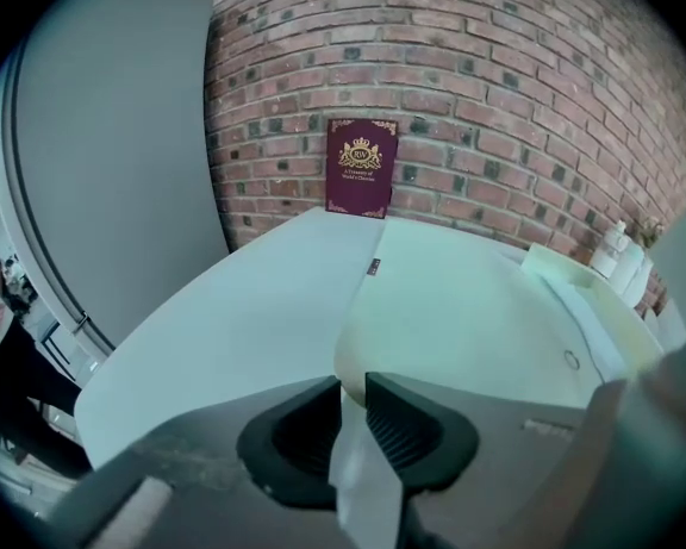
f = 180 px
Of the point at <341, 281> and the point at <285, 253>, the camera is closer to the point at <341, 281>.
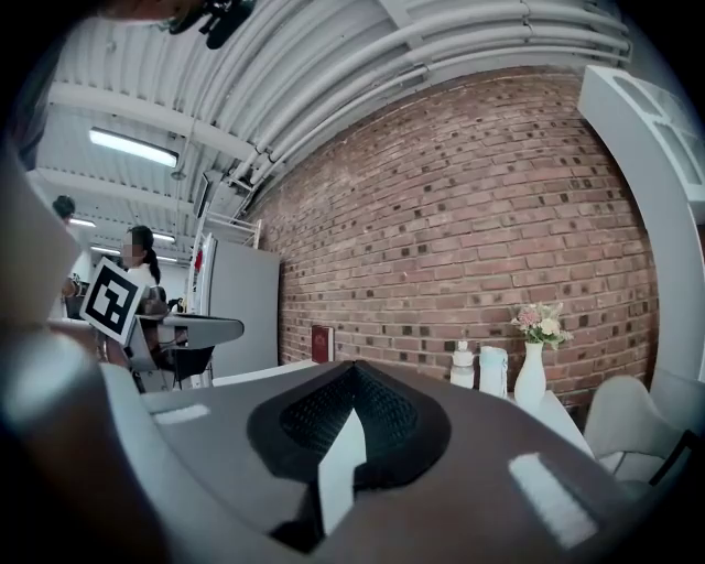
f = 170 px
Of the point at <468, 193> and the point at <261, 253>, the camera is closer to the point at <468, 193>.
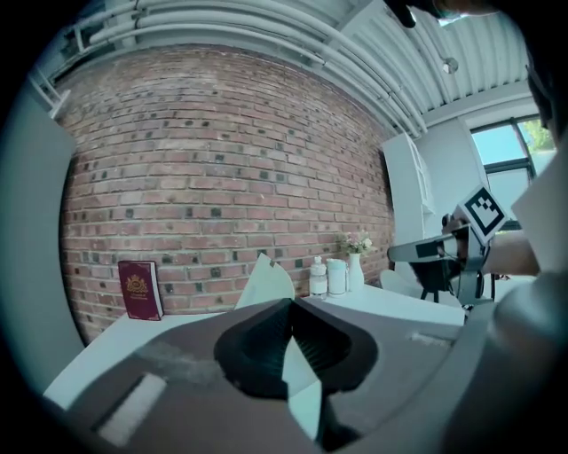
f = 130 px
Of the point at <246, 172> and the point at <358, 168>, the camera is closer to the point at <246, 172>.
